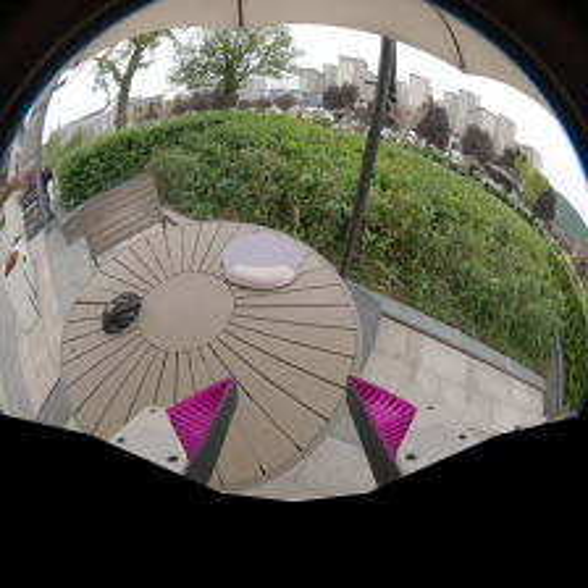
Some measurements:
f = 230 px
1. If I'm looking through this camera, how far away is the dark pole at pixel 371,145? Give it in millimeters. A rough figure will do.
about 722 mm
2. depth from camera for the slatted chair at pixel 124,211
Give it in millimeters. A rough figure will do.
about 892 mm
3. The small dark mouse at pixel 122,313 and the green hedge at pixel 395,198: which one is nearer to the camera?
the small dark mouse
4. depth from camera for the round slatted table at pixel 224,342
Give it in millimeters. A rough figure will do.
about 437 mm
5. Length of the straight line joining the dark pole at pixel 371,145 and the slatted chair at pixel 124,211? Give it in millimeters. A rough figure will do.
about 1208 mm
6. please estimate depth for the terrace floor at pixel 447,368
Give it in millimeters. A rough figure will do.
about 1290 mm
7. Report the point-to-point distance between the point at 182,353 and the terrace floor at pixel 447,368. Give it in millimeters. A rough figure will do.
about 1630 mm
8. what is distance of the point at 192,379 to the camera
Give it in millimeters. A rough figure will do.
about 373 mm
